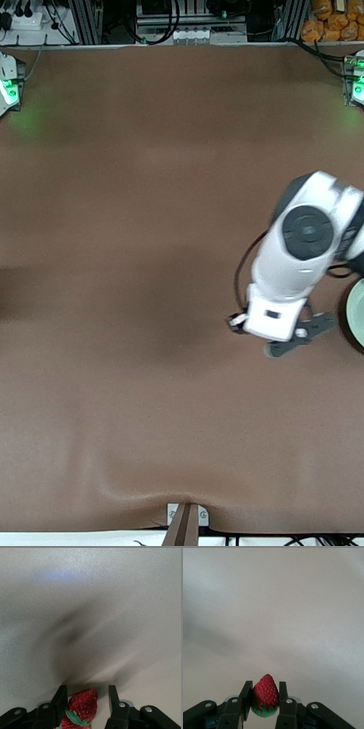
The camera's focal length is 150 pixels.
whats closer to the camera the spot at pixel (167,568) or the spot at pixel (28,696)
the spot at pixel (167,568)
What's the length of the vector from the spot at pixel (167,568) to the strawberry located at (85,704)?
15.1 cm
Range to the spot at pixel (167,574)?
12.9 cm
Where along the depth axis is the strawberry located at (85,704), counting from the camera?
14.7 cm
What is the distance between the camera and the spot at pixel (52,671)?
14.8 cm
